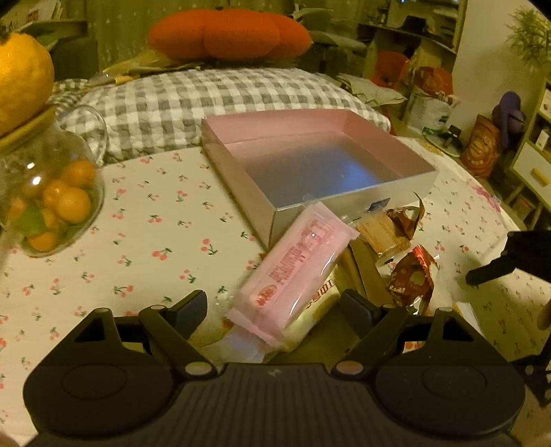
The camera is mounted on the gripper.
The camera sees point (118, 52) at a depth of 1215 millimetres.
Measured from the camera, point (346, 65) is 1853 millimetres away.
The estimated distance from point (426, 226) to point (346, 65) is 2224 millimetres.
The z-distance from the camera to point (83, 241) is 201 millimetres.
